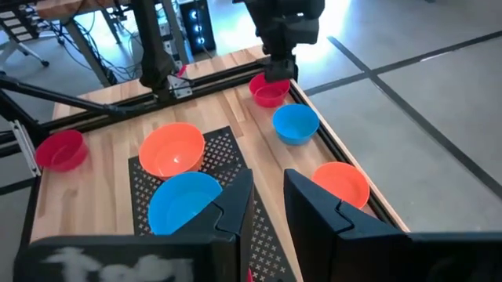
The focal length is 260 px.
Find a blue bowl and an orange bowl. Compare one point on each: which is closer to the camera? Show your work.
Blue bowl: at (183, 195), depth ≈ 43.1 cm
Orange bowl: at (171, 149), depth ≈ 50.8 cm
Depths: 43.1 < 50.8
Closer to the camera: blue bowl
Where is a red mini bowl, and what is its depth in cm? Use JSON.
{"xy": [61, 152], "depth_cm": 69.8}
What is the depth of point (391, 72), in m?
2.082
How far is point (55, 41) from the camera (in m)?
2.868
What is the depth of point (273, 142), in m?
0.680
